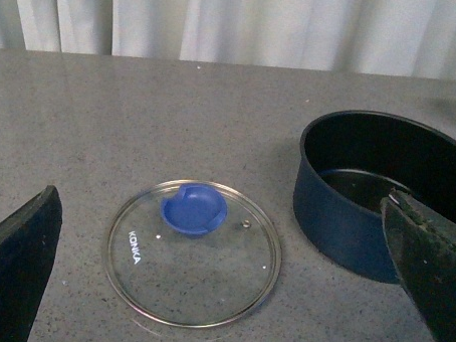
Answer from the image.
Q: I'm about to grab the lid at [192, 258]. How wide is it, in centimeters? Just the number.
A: 16.5
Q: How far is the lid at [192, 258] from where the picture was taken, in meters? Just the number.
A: 0.375
